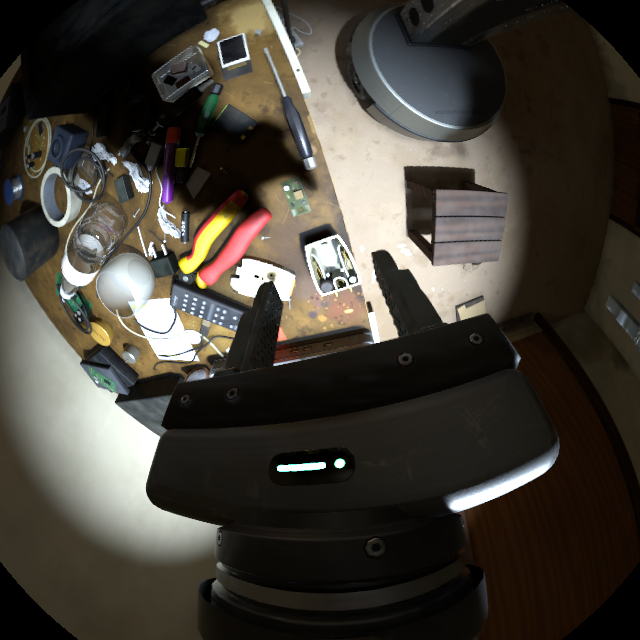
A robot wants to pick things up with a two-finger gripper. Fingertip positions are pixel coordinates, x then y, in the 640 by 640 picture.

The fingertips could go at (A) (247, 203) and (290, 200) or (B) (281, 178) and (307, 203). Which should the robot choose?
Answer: B

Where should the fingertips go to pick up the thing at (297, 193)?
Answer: [[286, 202], [303, 178]]

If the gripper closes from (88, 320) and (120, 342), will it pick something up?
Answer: No

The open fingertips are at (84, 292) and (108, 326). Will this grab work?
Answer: No

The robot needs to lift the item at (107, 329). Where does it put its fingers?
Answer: [[87, 314], [116, 344]]

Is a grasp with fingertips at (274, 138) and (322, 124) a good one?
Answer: Yes

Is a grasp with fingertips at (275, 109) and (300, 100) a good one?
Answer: Yes

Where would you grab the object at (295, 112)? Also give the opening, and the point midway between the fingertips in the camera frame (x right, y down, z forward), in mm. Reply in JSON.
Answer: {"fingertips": [[272, 111], [306, 100]], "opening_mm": 35, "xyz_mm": [-30, -205, 165]}

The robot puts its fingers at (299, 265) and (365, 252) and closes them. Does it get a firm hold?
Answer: Yes

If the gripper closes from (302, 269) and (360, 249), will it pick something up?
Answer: Yes

